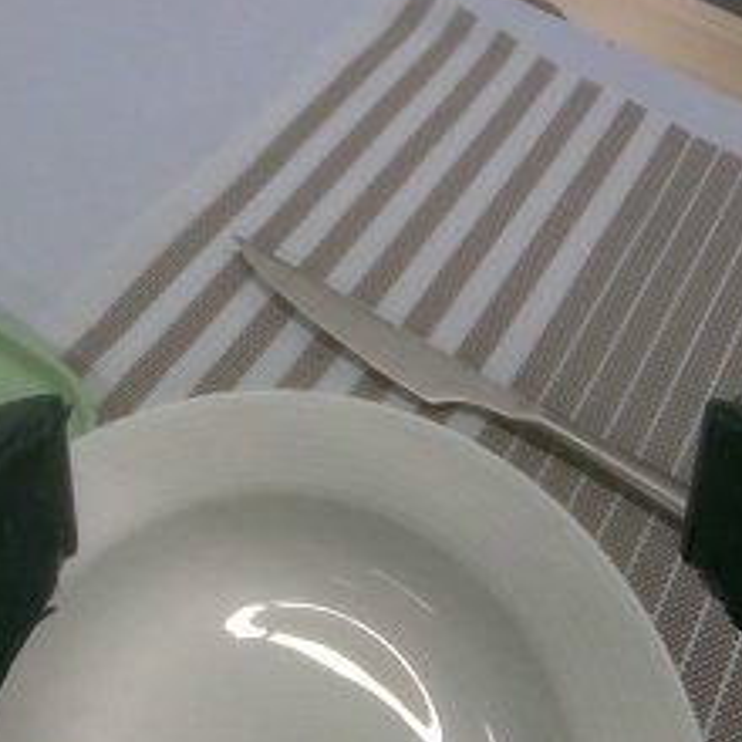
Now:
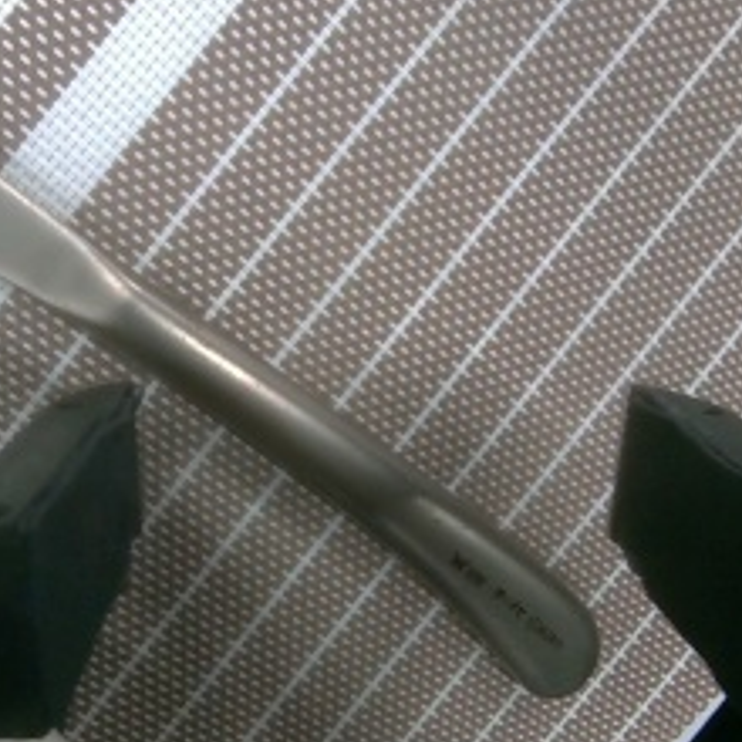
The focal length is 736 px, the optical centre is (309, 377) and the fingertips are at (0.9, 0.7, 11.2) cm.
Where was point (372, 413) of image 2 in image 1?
[691, 473]
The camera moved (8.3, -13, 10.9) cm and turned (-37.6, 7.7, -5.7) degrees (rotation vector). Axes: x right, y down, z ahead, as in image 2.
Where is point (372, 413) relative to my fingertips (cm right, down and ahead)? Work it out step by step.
Same point in image 1: (691, 473)
Lens distortion: small
With the camera's turn undone = (691, 473) rotated by (37.6, -7.7, 5.7) degrees = (622, -2)
Parallax in y = -2 - 413 = -415 px
Pixels from centre = -2 - 377 = -379 px
Depth = (focal length × move down - pixels from centre × move ahead) / parallax = (736 × (-13) - (-379) × 10.9) / (-415) = (-9568 - (-4131.1)) / (-415) = -5436.9 / (-415) = 13.1 cm
Right of the camera = (x - centre x) × depth / focal length = (372 - 309) × 13.1 / 736 = 1.1 cm
Down from the camera = (y - centre y) × depth / focal length = (413 - 377) × 13.1 / 736 = 0.6 cm
From the fingertips = (right, down, depth) - fingertips = (1.1, 0.6, 13.1) - (0.9, 0.7, 11.2) = (0.2, -0.1, 1.9) cm
Between the fingers? no
